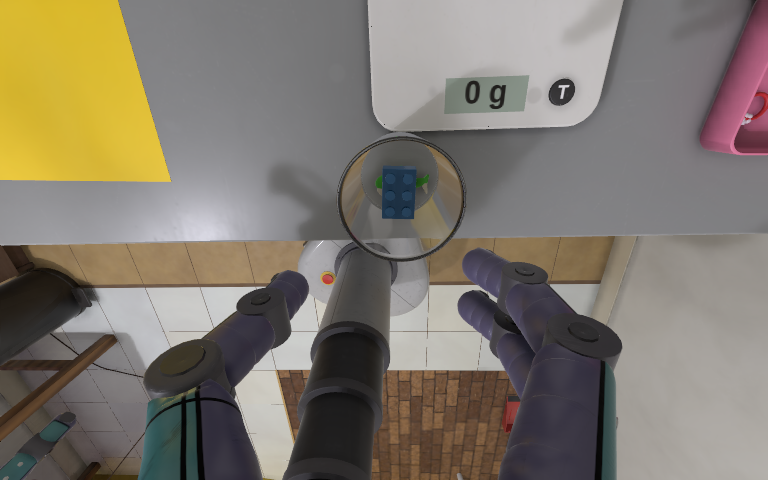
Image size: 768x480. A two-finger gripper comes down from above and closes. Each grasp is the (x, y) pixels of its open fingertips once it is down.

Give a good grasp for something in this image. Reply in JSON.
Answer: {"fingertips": [[347, 180], [452, 172]]}

